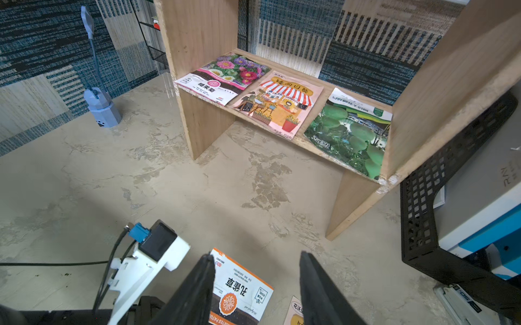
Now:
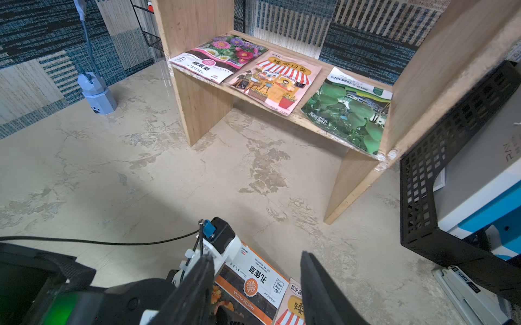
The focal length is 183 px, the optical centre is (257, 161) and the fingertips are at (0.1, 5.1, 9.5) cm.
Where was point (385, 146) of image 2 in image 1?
[386, 171]
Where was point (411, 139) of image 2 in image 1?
[412, 166]
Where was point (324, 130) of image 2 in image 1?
[326, 153]
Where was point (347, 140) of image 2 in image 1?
[349, 164]
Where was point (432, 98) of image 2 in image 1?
[431, 130]
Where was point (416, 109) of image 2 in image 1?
[416, 137]
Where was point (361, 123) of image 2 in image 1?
[362, 146]
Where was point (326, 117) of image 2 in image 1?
[329, 140]
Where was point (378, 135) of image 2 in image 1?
[379, 158]
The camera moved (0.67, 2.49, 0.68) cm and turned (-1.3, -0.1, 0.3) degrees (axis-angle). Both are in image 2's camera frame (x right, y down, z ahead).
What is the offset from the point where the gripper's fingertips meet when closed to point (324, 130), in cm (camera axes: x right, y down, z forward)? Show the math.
Match in image 1: (326, 153)
Lens distortion: small
With the camera's turn undone = (326, 153) rotated by (1.3, 0.1, -0.3) degrees = (326, 148)
Parallax in y = 148 - 130 = 18 px
Pixels from centre = 148 - 161 = -13 px
Depth = (focal length * move down - pixels from centre * move ahead) / parallax = (183 * 2.49 - (-13) * 0.68) / 18 = (455.67 - (-8.84)) / 18 = 464.51 / 18 = 25.8 cm
Right of the camera: about 9.4 cm
Down from the camera: about -4.1 cm
Offset = (right, down, depth) - fingertips = (9.4, -4.1, 25.8) - (0.1, 5.1, 9.5) = (9.3, -9.2, 16.3) cm
Between the fingers? no
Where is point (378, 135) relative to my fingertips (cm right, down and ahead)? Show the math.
Match in image 1: (379, 158)
Lens distortion: small
With the camera's turn undone = (379, 158) rotated by (1.3, 0.1, -0.3) degrees = (380, 153)
Parallax in y = 153 - 135 = 18 px
Pixels from centre = 153 - 161 = -8 px
Depth = (focal length * move down - pixels from centre * move ahead) / parallax = (183 * 2.49 - (-8) * 0.68) / 18 = (455.67 - (-5.44)) / 18 = 461.11 / 18 = 25.6 cm
Right of the camera: about 17.0 cm
Down from the camera: about -3.4 cm
Offset = (right, down, depth) - fingertips = (17.0, -3.4, 25.6) - (0.1, 5.1, 9.5) = (16.9, -8.5, 16.1) cm
Between the fingers? no
